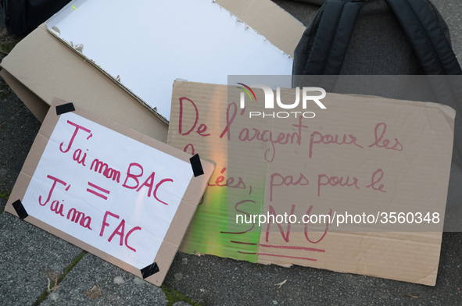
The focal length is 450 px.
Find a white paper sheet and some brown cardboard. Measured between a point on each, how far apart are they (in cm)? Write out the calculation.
White paper sheet: pixel (107, 190), depth: about 90.9 cm
Brown cardboard: pixel (316, 240), depth: about 89.2 cm
Gap across the image: about 42.7 cm
Depth gap = 90.9 - 89.2 = 1.7 cm
Distance = sqrt(gap across the image^2 + depth gap^2) = sqrt(42.7^2 + 1.7^2) = 42.7 cm
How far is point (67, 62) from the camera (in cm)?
96.6
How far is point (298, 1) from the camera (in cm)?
121.4
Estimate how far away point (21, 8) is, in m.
1.050
